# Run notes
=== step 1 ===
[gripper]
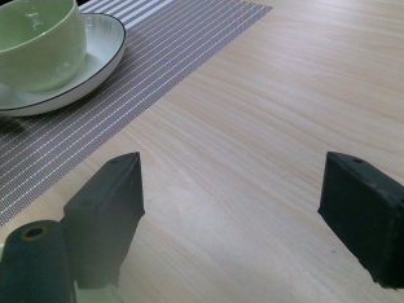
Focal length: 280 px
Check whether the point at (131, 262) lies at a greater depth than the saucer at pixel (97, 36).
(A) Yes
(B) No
(B)
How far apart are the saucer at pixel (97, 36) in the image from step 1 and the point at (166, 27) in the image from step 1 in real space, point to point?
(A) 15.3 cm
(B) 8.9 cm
(B)
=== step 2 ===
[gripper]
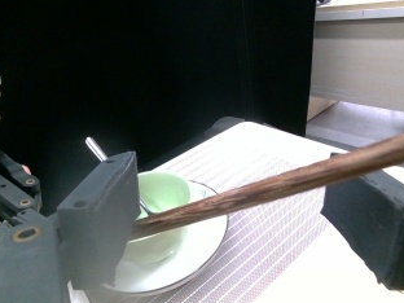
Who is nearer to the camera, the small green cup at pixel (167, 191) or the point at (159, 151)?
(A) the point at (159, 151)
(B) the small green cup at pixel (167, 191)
(B)
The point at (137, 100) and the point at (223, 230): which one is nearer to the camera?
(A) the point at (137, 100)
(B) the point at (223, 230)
(B)
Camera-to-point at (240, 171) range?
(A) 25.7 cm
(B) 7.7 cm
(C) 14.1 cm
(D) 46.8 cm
(D)
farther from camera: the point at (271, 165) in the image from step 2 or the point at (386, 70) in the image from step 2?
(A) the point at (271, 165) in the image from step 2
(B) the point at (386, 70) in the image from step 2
(B)
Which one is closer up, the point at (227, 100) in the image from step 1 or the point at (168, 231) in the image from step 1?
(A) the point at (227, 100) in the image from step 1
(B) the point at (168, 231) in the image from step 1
(B)
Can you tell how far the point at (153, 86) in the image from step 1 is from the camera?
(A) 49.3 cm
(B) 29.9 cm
(B)
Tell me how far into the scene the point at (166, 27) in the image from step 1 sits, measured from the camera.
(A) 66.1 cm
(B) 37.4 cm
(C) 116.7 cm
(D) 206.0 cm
(B)
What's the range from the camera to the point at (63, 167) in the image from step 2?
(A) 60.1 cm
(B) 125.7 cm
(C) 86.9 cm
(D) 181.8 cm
(B)
